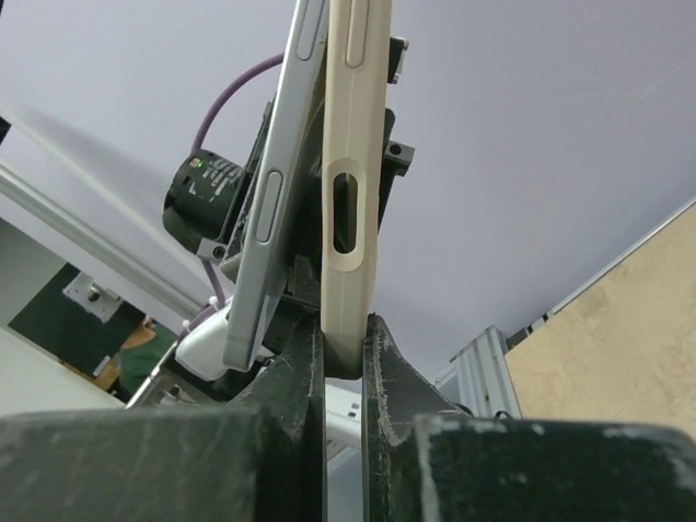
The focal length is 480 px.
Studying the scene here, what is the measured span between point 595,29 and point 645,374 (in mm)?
404

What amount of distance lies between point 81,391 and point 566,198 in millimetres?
2953

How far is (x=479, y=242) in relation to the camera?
2.348ft

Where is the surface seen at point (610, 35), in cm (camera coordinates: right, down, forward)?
(31.4, -27.0, 56.6)

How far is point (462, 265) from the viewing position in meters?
0.738

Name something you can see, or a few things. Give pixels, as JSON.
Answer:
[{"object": "silver phone", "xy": [274, 217]}]

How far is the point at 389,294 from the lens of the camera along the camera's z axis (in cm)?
79.4

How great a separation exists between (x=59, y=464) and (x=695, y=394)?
537 mm

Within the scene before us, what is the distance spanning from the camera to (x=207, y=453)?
33 mm

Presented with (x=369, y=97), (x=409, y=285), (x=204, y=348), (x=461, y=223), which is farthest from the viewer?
(x=409, y=285)

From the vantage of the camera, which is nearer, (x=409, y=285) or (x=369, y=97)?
(x=369, y=97)

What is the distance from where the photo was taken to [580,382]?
1.818ft

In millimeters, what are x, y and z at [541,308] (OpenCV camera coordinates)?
(305, 74, 745)

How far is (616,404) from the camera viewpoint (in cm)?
49.4

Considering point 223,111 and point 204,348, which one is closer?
point 204,348

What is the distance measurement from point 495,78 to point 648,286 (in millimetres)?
318

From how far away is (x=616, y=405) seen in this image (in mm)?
494

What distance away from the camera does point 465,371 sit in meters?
0.758
